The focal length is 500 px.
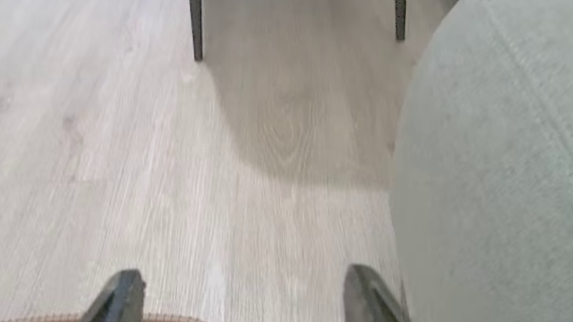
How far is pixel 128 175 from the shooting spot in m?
0.745

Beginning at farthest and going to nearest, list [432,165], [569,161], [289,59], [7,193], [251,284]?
[289,59]
[7,193]
[251,284]
[432,165]
[569,161]

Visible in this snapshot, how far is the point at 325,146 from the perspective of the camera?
0.770 meters

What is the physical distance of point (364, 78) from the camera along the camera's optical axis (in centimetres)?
89.4

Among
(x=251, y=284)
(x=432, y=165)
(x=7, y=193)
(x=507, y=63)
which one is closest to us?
(x=507, y=63)

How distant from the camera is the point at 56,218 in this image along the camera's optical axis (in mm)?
685

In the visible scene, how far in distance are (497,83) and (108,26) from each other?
0.969 meters

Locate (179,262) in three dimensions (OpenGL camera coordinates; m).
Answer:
(-0.137, -0.130, -0.621)

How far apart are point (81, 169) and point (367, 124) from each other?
0.458 m

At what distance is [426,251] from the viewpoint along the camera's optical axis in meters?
0.381

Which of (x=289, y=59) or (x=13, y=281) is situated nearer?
(x=13, y=281)

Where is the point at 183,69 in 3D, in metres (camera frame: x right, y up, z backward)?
(-0.198, 0.174, -0.952)

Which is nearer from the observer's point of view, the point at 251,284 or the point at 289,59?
the point at 251,284

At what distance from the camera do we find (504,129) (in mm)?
304

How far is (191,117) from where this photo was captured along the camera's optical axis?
0.840m

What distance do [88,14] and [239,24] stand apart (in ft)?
1.248

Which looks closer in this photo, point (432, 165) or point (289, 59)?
point (432, 165)

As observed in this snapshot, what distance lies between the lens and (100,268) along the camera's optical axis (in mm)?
617

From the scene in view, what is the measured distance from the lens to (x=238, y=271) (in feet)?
1.987

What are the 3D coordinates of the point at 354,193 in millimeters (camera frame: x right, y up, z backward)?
(93, -46, -693)

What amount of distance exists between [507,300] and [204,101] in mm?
682

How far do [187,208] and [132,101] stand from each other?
0.988 feet

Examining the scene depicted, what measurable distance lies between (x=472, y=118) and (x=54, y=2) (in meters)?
1.178
